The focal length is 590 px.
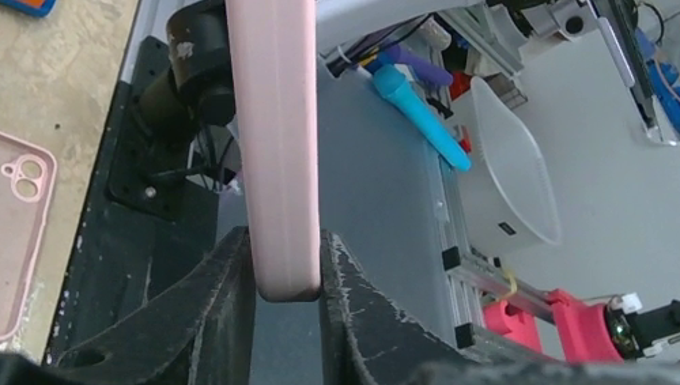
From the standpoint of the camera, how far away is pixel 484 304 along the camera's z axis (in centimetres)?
89.1

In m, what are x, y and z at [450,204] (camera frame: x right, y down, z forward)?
(0.176, 0.018, 0.943)

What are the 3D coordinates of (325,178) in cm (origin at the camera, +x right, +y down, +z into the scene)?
(-1.8, -1.7, 71.9)

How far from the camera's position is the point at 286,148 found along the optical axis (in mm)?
103

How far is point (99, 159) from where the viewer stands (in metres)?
0.49

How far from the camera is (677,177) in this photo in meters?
2.39

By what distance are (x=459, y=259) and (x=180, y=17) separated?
53.3cm

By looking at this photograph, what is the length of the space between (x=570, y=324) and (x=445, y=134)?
366mm

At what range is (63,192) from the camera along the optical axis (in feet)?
1.50

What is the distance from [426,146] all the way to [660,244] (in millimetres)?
1781

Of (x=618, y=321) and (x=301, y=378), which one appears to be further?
(x=618, y=321)

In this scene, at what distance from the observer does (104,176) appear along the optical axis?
1.592 feet

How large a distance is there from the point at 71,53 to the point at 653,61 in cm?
286.5

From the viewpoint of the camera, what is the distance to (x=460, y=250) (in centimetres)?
84.4

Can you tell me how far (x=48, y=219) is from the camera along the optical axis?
1.432ft

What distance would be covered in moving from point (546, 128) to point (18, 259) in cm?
275.2

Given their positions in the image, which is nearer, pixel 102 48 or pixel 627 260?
pixel 102 48

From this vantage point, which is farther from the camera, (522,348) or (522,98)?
(522,98)

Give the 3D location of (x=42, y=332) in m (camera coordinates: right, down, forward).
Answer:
(-0.205, 0.096, 0.402)

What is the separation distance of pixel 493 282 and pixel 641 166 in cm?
192.9

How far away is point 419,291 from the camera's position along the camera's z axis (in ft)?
2.52

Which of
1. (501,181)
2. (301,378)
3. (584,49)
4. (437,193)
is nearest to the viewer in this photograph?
(301,378)

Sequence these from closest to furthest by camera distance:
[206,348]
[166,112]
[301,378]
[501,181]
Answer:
1. [206,348]
2. [166,112]
3. [301,378]
4. [501,181]
